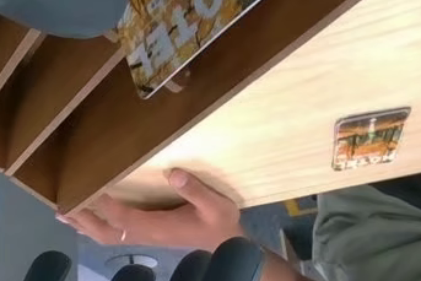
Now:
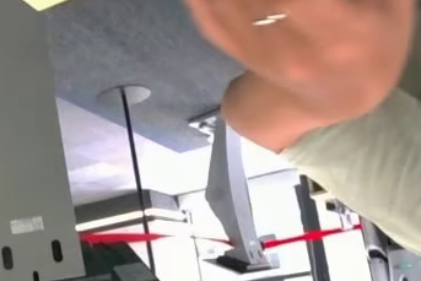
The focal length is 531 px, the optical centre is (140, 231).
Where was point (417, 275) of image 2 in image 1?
out of view
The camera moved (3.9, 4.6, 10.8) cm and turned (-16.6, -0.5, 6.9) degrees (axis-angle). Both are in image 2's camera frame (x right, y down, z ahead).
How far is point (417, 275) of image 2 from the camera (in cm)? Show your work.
In image 1: out of view, so can't triangulate
Estimated depth ≈ 172.5 cm
